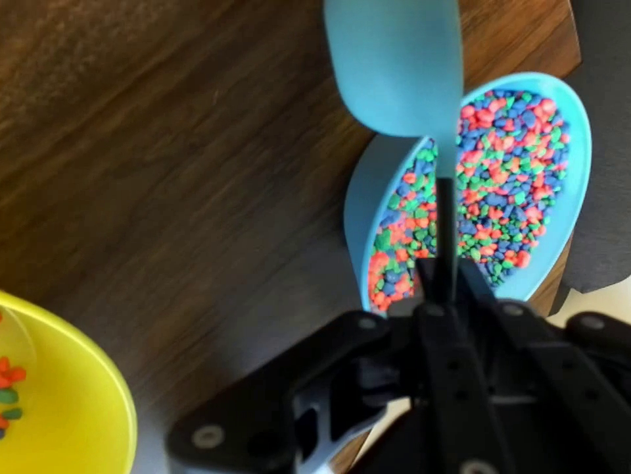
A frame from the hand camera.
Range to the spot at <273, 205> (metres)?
0.267
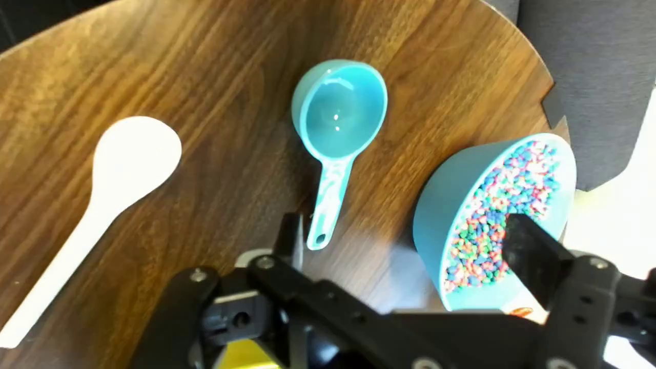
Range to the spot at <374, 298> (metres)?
0.359
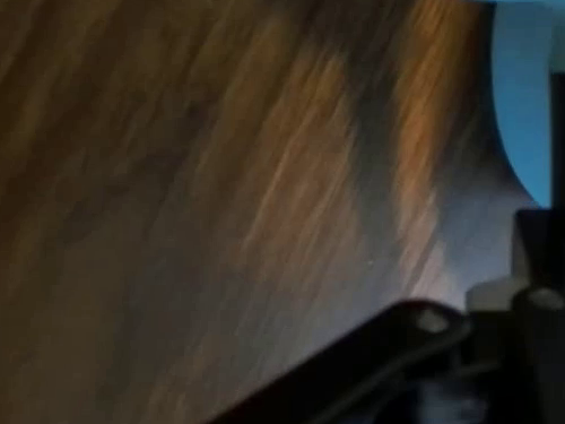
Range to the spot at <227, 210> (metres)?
0.188
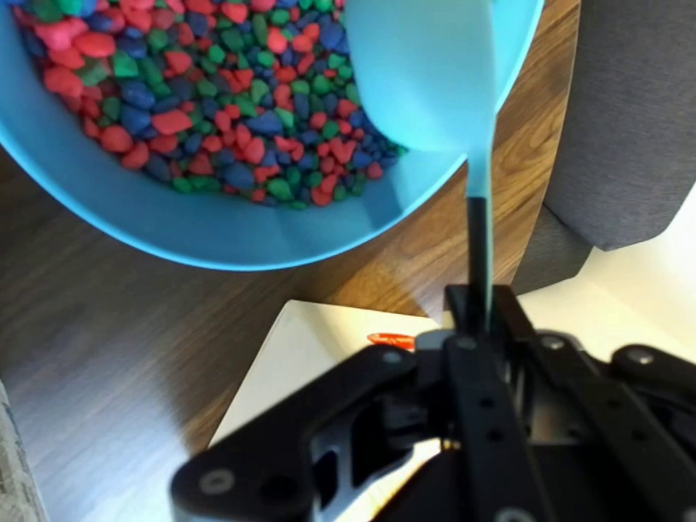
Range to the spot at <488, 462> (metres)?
0.078
